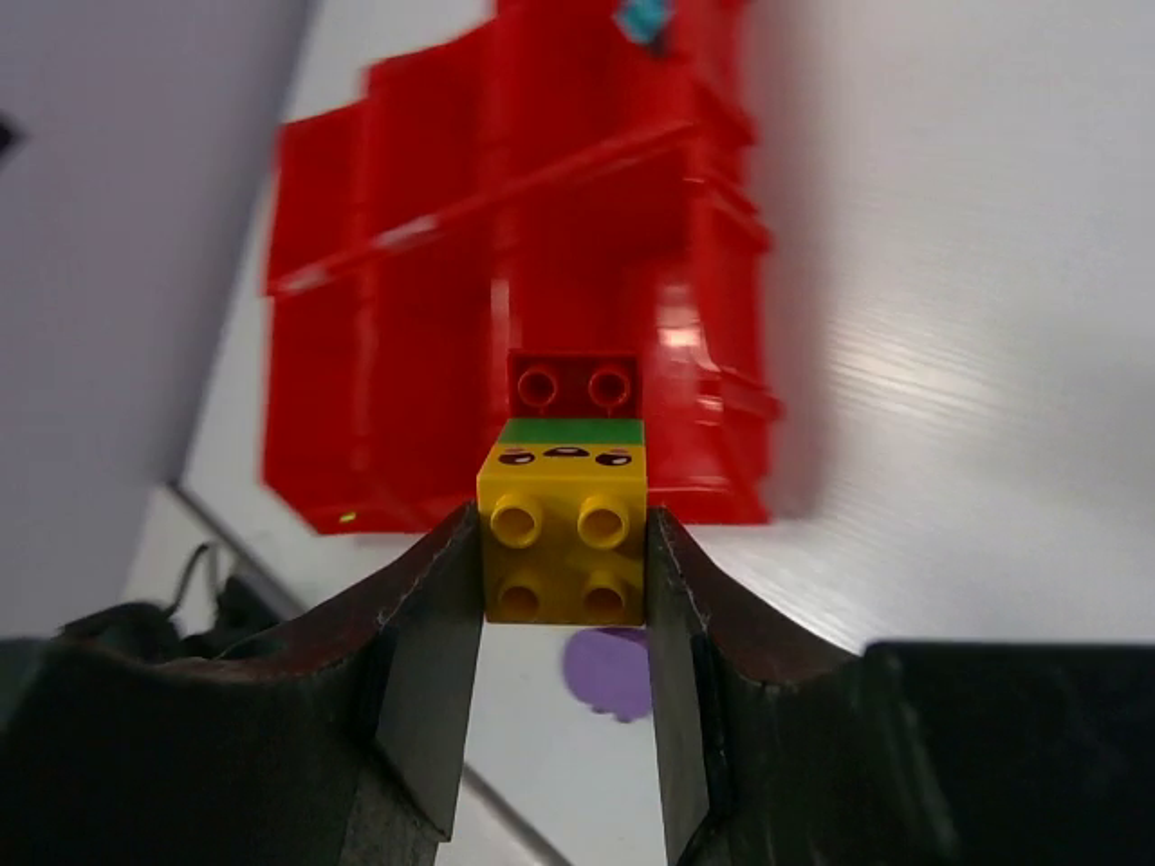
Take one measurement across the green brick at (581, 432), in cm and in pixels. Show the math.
True size ≈ 3.1 cm
Endpoints: (502, 432), (643, 432)
Size in the image = 643 − 502 = 141 px
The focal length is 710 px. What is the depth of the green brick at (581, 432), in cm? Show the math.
Distance from the camera = focal length × true size / size in the image = 710 × 3.1 / 141 = 15.6 cm
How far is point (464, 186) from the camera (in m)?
0.511
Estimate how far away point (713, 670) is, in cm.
6.7
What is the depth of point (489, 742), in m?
0.444
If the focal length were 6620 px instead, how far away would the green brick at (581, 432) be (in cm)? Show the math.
Distance from the camera = focal length × true size / size in the image = 6620 × 3.1 / 141 = 145.5 cm
